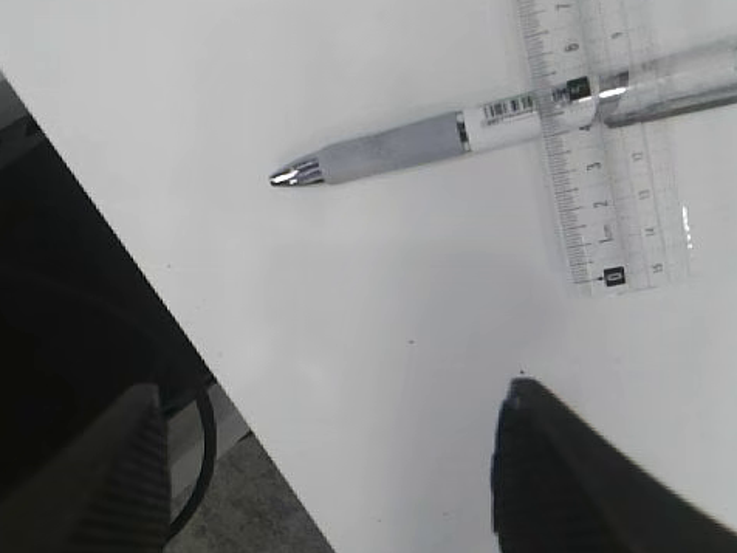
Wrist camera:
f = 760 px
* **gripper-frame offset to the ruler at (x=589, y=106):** Right by 3 inches, then up by 1 inch, then forward by 3 inches
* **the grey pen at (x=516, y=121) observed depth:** 8 inches
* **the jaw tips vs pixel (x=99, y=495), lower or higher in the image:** Higher
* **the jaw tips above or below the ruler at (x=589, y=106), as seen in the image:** Below
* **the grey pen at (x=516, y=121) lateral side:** Right
